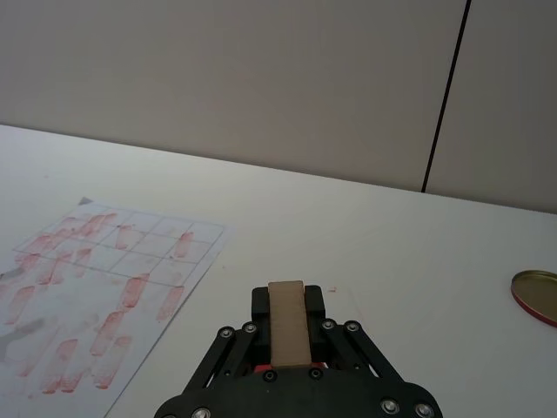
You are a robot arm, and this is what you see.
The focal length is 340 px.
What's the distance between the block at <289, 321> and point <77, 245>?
roughly 29.1 cm

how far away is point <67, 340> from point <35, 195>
It's about 25.7 cm.

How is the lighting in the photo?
The lighting is soft and a bit dim, with no harsh shadows.

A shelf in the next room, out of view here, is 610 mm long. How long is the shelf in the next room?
The shelf in the next room is 610 mm long.

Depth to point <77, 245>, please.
Its depth is about 34.9 cm.

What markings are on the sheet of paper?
Reddish smudged marks over a faint grid

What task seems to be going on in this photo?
The robot gripper seems to be using a held block to stamp marks onto a sheet of paper.

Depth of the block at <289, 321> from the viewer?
I'd estimate 14.8 cm.

